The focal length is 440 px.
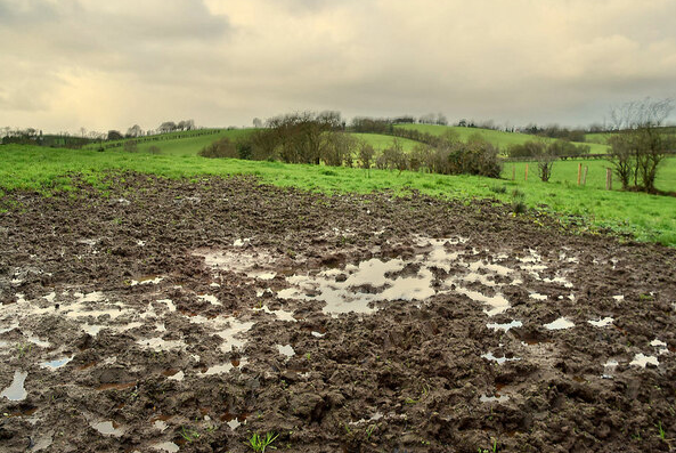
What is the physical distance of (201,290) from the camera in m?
7.67

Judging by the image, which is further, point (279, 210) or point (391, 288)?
point (279, 210)

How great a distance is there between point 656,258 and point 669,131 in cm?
2347

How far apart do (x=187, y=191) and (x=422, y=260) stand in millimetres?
11596

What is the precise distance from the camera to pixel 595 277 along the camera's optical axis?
8.51 m

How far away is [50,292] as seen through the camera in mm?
7404

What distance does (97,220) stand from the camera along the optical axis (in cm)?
1221

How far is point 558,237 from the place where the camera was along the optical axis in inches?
465

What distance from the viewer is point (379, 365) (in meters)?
5.17

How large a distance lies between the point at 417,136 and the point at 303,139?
38.9 metres

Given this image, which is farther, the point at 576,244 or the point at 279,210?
the point at 279,210

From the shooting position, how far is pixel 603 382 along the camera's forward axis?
4.87m

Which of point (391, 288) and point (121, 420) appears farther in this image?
point (391, 288)

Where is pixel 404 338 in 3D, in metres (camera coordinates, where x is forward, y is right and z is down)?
(5.91, 0.89, 1.49)

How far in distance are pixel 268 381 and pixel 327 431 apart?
0.98 meters

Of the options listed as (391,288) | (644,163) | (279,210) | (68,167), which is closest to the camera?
(391,288)

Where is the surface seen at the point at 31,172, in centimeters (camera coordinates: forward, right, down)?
(1885, -1290, -226)

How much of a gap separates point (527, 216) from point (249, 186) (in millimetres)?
11419

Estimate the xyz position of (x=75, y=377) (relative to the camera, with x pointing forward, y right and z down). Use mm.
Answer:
(4948, -2892, 1660)

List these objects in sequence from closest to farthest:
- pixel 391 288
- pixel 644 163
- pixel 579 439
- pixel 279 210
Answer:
pixel 579 439
pixel 391 288
pixel 279 210
pixel 644 163

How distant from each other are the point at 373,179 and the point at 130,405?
20.5 metres

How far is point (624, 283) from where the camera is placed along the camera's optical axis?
26.6ft

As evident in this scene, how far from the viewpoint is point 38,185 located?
16.7m
